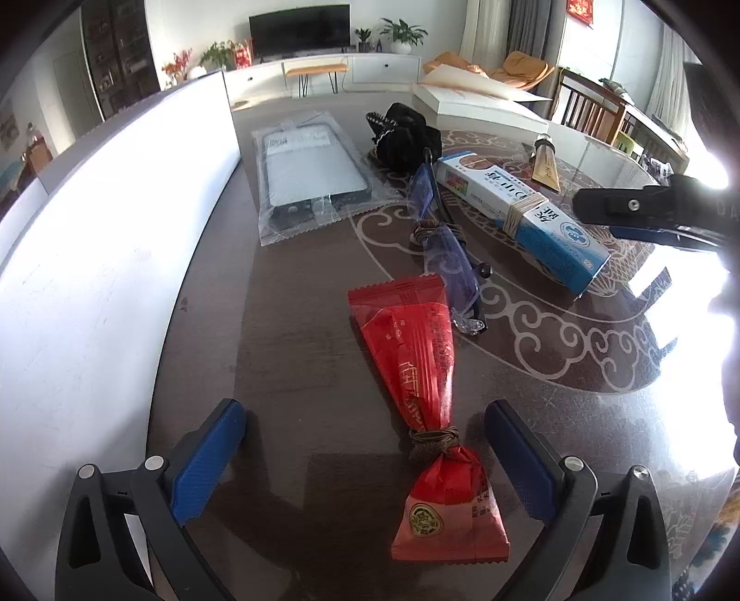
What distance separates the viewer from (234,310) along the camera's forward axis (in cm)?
13.9

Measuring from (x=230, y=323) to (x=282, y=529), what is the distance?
0.100 metres

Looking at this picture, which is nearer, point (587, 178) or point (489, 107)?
point (587, 178)

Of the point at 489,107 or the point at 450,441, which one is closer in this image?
the point at 450,441

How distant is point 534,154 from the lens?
25.2 centimetres

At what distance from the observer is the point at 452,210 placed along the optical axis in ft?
0.587

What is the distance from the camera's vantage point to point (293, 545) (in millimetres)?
83

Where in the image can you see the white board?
(107, 259)

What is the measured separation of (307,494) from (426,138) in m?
0.236

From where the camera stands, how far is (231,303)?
0.141m

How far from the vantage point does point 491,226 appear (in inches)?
6.76

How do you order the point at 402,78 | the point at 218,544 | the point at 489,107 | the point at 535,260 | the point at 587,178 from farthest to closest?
the point at 402,78 > the point at 489,107 > the point at 587,178 > the point at 535,260 > the point at 218,544

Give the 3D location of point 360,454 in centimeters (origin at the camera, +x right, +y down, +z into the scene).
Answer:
(-0.1, 5.2, 10.4)

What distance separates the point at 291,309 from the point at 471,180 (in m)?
0.143

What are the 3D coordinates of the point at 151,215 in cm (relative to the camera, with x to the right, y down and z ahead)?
(-10.9, -5.4, 11.0)

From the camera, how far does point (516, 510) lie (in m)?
0.087

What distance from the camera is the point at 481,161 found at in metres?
0.179

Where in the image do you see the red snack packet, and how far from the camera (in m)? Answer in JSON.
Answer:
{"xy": [416, 384], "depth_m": 0.097}

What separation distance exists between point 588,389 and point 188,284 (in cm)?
23.4
